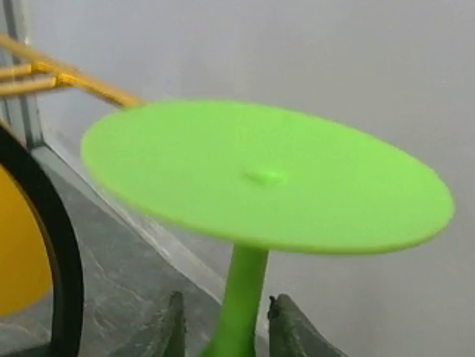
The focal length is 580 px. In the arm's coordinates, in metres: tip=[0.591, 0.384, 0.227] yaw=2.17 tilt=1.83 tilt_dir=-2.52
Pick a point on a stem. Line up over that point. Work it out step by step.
Stem: pixel (231, 344)
Where the gripper would land: (226, 308)
Error right in the image ≈ 0.001 m
Error up in the image ≈ -0.014 m
Image right, in the arm's axes = (cos(yaw), sin(yaw)) = (cos(2.17), sin(2.17)) = (-0.564, 0.826)
Image up, in the arm's axes = (-sin(yaw), cos(yaw)) = (-0.826, -0.564)
Move = error right × image right + error up × image up = 0.001 × (-0.564, 0.826) + (-0.014) × (-0.826, -0.564) = (0.011, 0.009) m
Target = tip + move = (0.591, 0.384) + (0.011, 0.009) = (0.602, 0.393) m
Distance to move = √(0.011² + 0.009²) = 0.014 m
Lined up already (within 0.02 m)? 0.014 < 0.02, so yes
